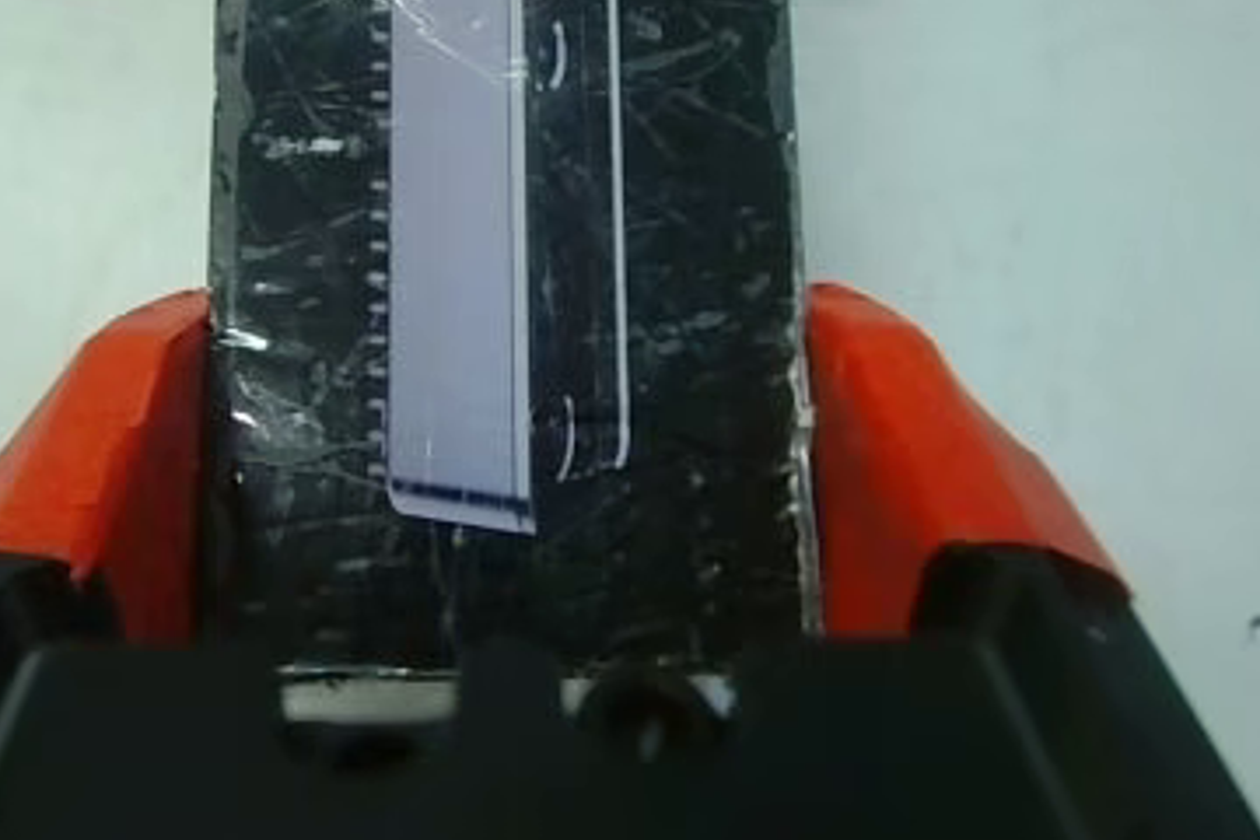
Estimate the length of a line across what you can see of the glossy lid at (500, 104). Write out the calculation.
Real size ≈ 6.4 cm
Endpoints: (218, 109), (789, 99)
Size in pixels = √((789 - 218)² + (109 - 99)²) = 571 px
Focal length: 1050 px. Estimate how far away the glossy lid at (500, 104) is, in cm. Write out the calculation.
Depth = focal length × real size / size in pixels = 1050 × 6.4 / 571 = 11.8 cm
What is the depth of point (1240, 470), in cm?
16.8
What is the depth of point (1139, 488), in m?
0.166
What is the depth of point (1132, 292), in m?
0.181
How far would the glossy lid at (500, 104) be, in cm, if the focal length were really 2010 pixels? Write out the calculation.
Depth = focal length × real size / size in pixels = 2010 × 6.4 / 571 = 22.5 cm
